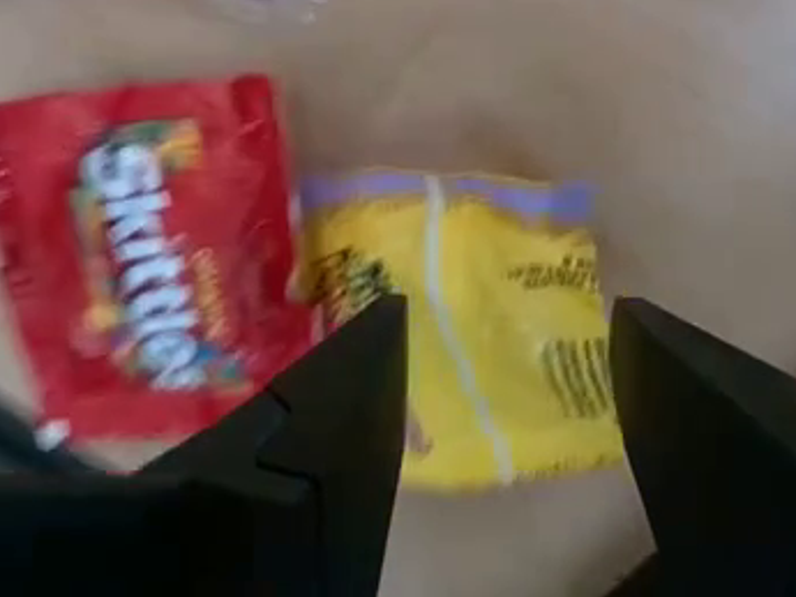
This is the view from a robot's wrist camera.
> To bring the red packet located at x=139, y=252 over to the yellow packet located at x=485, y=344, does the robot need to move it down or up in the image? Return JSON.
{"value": "down"}
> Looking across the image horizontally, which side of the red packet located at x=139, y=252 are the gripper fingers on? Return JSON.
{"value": "right"}
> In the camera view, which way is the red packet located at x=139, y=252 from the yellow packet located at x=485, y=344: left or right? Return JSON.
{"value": "left"}
